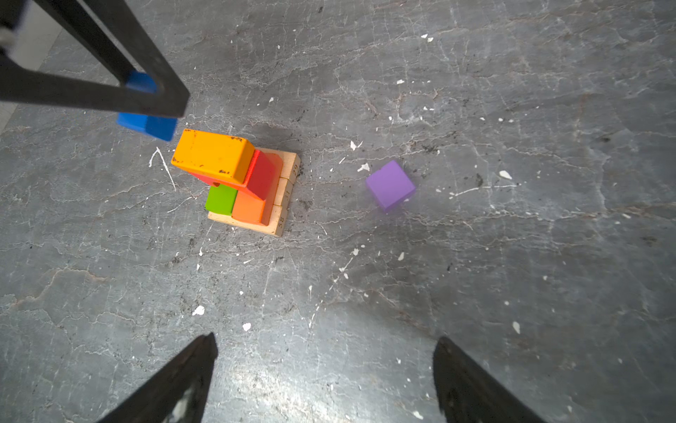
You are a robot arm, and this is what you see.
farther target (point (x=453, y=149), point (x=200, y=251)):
point (x=200, y=251)
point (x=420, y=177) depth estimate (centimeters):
20.3
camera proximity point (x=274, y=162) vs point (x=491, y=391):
point (x=491, y=391)
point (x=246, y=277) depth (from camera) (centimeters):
21.8
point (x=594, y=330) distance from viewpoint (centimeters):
15.1
